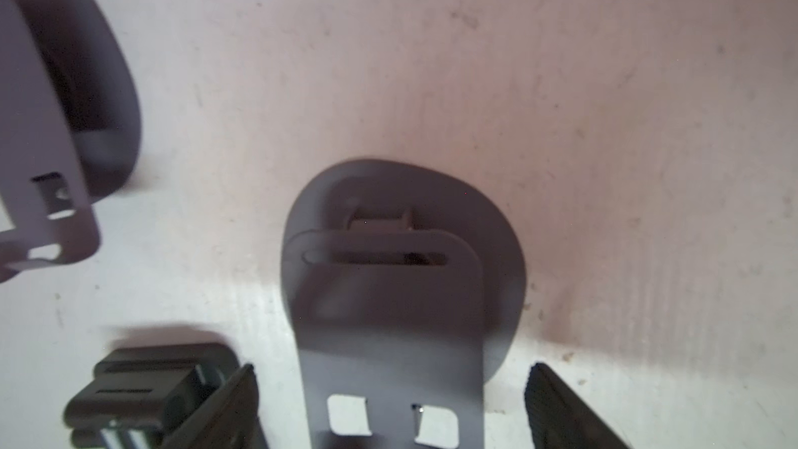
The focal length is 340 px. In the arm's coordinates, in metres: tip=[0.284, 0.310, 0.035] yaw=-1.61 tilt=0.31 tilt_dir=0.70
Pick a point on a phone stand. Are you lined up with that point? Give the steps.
Phone stand: at (384, 308)
Going straight down, the gripper lands at: (404, 362)
Offset right in the picture ≈ -0.006 m
Offset up in the picture ≈ 0.017 m
Picture right, in the arm's axes = (cos(yaw), sin(yaw)) = (cos(-1.61), sin(-1.61)) = (-0.039, -0.999)
Picture up, in the arm's axes = (-sin(yaw), cos(yaw)) = (0.999, -0.039)
Move = offset right × picture right + offset up × picture up = -0.006 × (-0.039, -0.999) + 0.017 × (0.999, -0.039) = (0.017, 0.005) m
Goal = tip + move = (0.284, 0.310) + (0.017, 0.005) = (0.301, 0.315) m
Length of the move = √(0.017² + 0.005²) = 0.018 m
Lined up (within 0.02 m)? 0.018 < 0.02, so yes
